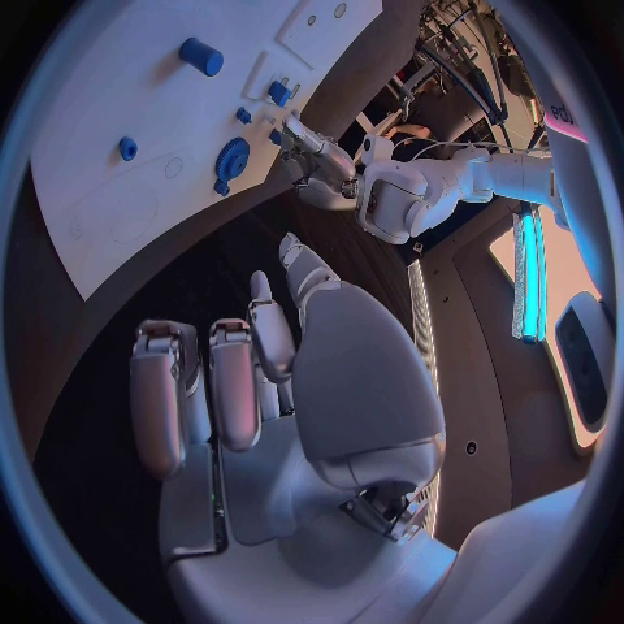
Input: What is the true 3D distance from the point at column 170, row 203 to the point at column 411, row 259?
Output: About 3.21 m apart.
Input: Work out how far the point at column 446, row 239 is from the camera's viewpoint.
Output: 2.33 m or so.
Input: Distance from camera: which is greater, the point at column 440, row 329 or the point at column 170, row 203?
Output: I'd go with the point at column 440, row 329.
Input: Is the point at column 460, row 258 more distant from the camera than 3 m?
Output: No.
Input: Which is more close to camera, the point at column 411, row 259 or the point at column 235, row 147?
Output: The point at column 235, row 147 is nearer.
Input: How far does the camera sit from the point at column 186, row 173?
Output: About 0.16 m.
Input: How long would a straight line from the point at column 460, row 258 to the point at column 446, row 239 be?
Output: Around 0.63 m.
